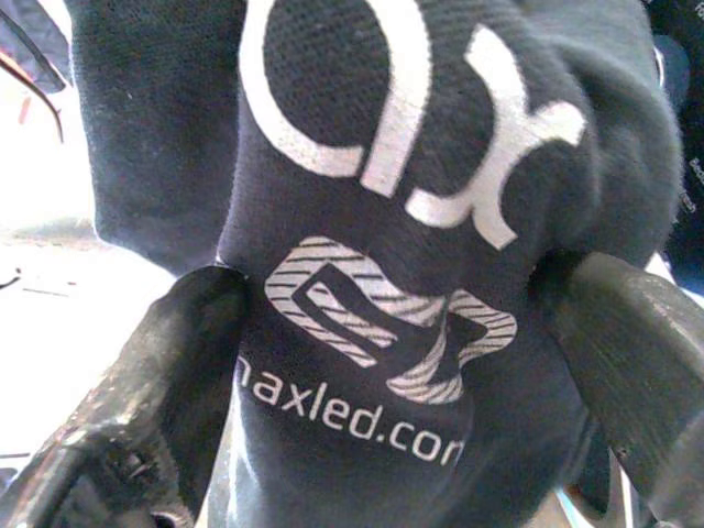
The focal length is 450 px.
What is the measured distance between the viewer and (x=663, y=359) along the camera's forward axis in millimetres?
61

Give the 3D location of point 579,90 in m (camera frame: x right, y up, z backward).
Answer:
(0.037, 0.027, -0.071)

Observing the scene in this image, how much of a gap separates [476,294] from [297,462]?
0.063m

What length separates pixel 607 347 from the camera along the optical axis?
7.3cm

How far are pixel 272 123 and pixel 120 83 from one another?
3.8 centimetres

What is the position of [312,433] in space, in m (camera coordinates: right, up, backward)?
(-0.009, -0.043, -0.106)

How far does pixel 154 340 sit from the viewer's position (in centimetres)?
6.4

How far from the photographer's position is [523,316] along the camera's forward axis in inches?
3.79

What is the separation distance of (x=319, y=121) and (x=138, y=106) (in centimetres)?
4.4

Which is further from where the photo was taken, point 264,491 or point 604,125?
point 264,491

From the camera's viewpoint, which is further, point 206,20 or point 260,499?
point 260,499

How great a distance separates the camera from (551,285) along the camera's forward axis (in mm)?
90

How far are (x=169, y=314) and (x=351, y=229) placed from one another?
0.032 metres

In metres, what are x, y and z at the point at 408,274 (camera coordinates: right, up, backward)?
(0.010, -0.003, -0.076)

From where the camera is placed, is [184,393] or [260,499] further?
[260,499]

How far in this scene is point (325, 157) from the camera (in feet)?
0.220

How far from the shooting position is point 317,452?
109 millimetres

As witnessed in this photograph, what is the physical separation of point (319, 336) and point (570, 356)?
0.164 feet

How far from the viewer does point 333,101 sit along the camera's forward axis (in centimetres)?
6.3

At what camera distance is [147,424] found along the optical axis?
0.055m
